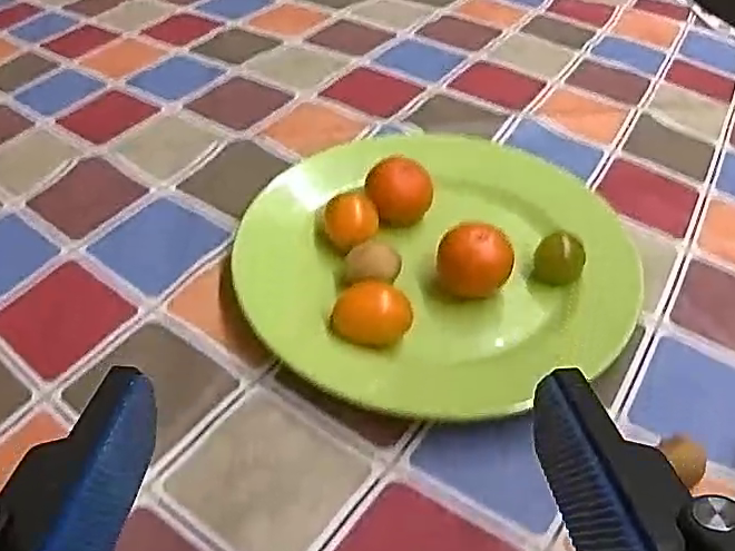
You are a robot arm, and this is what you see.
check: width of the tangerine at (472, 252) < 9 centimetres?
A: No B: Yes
B
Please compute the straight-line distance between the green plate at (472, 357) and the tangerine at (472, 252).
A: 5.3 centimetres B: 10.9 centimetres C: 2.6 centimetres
A
